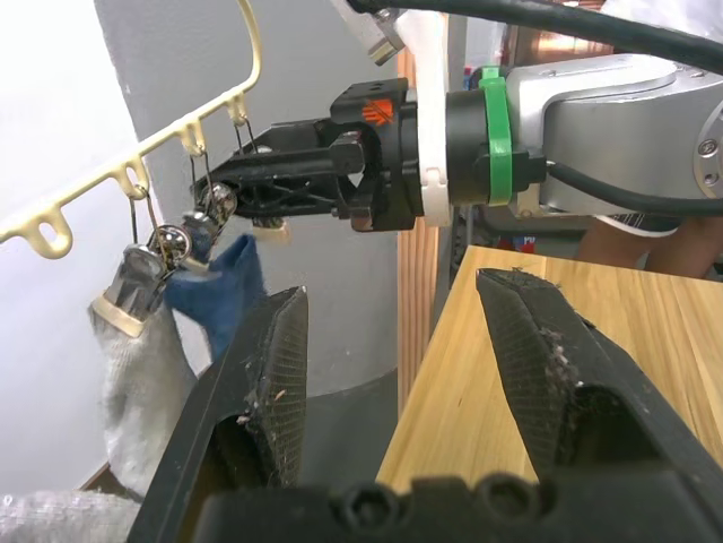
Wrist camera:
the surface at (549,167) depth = 15.5 cm
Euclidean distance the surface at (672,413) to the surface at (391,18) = 15.8 cm
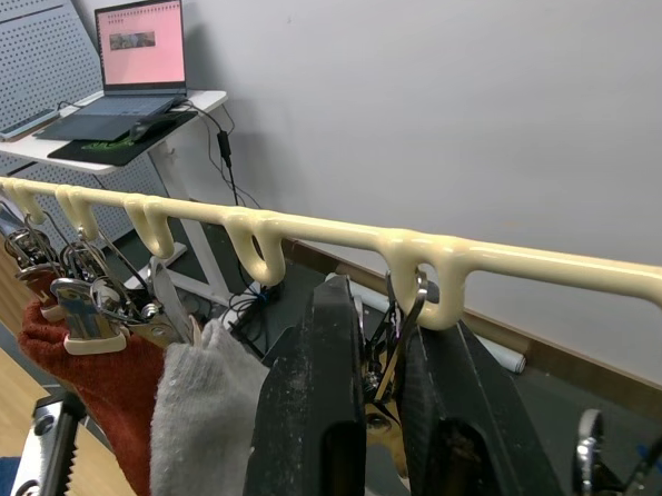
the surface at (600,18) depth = 57.9 cm
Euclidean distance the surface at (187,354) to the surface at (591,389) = 105.6 cm
